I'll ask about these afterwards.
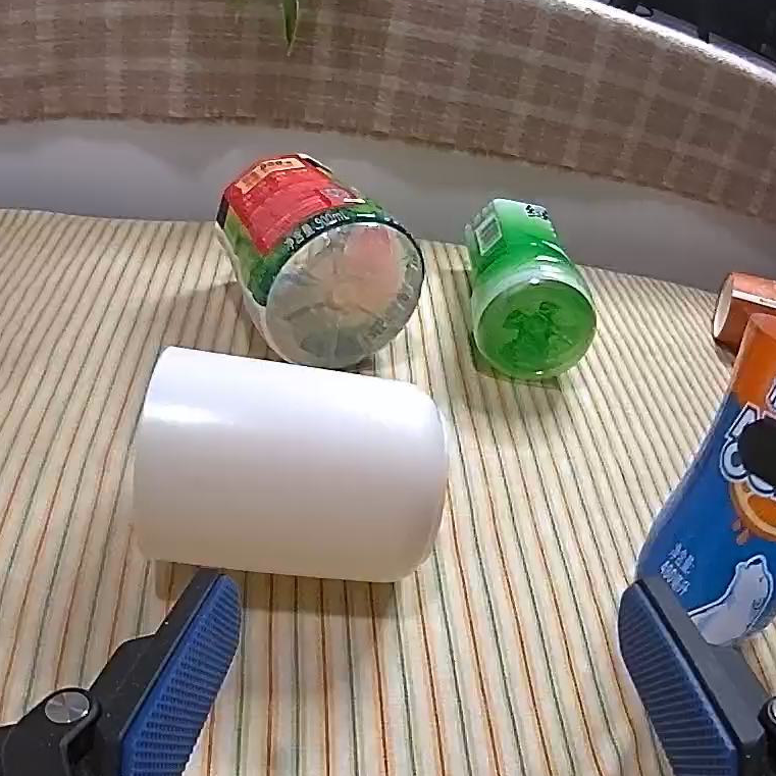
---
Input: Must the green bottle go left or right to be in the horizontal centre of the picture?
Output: left
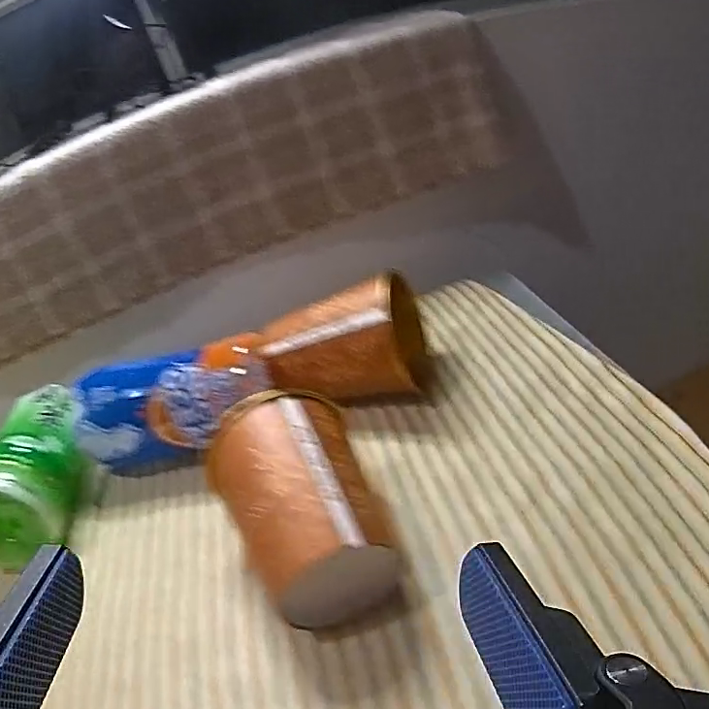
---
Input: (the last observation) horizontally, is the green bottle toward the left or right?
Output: left
